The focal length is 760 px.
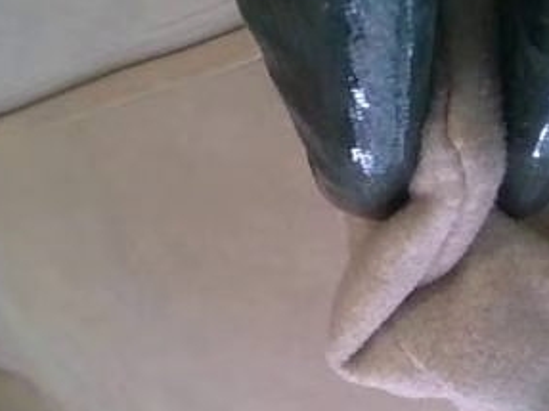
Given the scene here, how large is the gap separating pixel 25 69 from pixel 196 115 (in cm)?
13.8

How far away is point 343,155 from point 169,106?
14.14 inches

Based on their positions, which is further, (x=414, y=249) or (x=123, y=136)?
(x=123, y=136)

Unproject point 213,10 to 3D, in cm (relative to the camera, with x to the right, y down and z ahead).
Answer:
(-2.7, -9.1, 37.1)

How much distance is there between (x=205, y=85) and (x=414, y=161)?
0.334 m

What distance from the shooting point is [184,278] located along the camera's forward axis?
0.507m

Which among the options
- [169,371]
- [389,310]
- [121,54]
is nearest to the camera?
[389,310]

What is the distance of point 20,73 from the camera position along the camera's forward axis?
1.629 ft

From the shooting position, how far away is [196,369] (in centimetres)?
57.2

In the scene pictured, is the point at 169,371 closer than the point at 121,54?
No

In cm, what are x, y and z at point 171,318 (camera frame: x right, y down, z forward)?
(-7.2, 8.0, 54.7)

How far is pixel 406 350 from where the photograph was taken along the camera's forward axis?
0.097 meters

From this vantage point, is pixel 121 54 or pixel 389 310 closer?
pixel 389 310

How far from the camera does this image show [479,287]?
8.7 centimetres

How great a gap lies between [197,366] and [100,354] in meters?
0.119

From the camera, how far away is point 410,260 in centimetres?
8.5

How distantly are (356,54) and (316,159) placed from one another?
0.78 inches

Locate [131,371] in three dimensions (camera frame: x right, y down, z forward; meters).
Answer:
(-0.117, 0.137, 0.636)

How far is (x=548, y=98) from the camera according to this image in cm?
6.6

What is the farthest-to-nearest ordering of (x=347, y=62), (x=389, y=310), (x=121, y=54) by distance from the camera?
(x=121, y=54) → (x=389, y=310) → (x=347, y=62)

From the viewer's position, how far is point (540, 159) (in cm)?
7.3

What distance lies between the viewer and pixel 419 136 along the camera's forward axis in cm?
7.2

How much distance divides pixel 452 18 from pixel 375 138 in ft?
0.042
